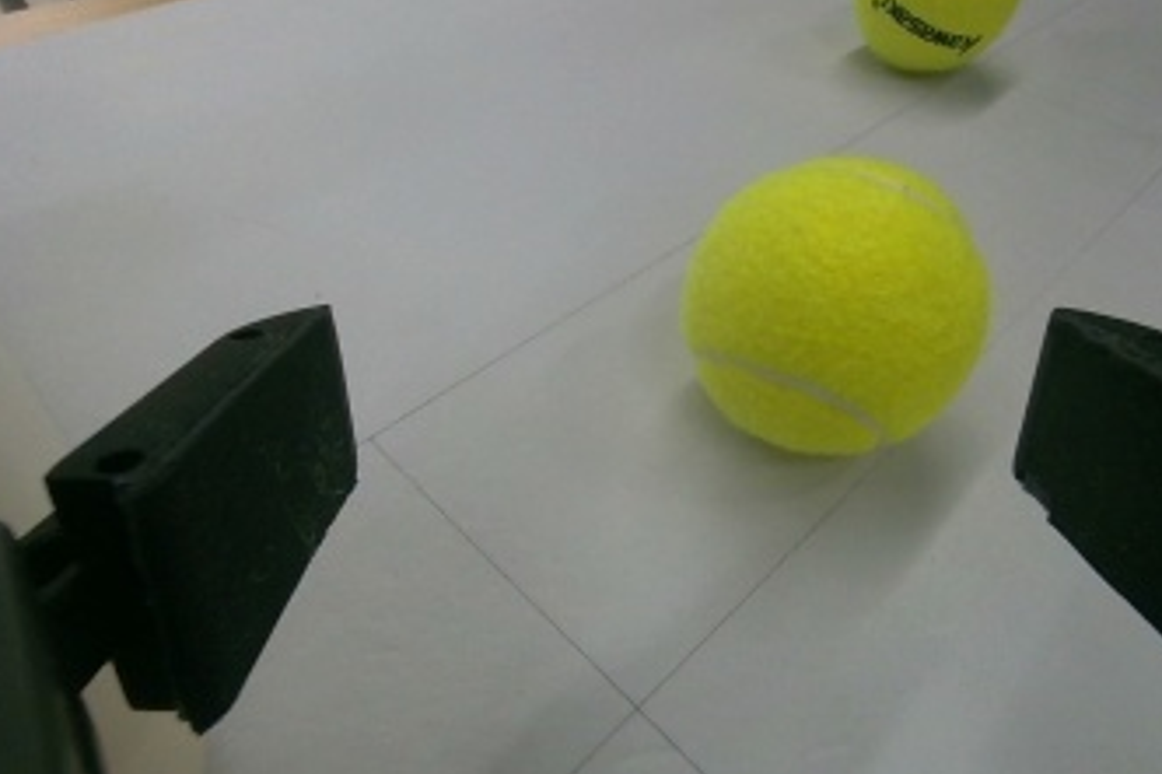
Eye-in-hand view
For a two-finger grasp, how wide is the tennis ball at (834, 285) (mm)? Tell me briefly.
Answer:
Just about 62 millimeters.
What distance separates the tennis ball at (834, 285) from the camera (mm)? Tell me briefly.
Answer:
Somewhere near 143 millimeters.
